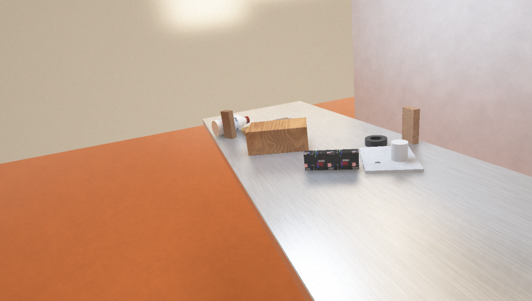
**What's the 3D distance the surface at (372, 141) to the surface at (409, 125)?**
about 110 millimetres

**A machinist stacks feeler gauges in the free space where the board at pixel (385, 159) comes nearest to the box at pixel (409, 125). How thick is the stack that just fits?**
about 28 millimetres

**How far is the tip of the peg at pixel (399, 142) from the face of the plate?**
about 45 millimetres

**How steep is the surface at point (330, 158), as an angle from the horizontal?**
about 90 degrees

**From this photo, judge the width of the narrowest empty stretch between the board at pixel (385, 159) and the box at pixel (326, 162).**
about 10 millimetres

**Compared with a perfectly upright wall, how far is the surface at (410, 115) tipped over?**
about 0 degrees

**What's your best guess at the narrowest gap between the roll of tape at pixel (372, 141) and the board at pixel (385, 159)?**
about 11 millimetres

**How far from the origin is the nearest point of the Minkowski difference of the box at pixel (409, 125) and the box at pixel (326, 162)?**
about 207 millimetres

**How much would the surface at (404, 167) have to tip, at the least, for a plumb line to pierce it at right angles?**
about 2 degrees

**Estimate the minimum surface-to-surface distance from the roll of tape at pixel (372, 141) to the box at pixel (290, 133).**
about 166 millimetres

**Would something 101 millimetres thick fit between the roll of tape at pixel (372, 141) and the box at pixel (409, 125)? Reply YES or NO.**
NO

